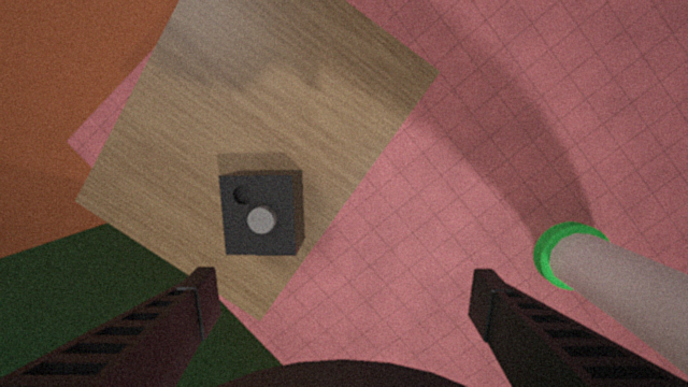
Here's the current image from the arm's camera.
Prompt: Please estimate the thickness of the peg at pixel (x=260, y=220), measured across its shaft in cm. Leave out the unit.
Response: 3.0

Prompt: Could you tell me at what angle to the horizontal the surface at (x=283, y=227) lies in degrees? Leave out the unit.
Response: 0

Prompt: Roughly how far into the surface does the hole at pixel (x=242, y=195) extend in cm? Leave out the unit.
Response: 1.1

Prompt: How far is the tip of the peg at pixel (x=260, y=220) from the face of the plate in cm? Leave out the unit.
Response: 1.3

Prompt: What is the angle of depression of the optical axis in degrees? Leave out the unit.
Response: 79

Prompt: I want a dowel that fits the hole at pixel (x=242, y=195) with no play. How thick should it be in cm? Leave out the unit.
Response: 2.3

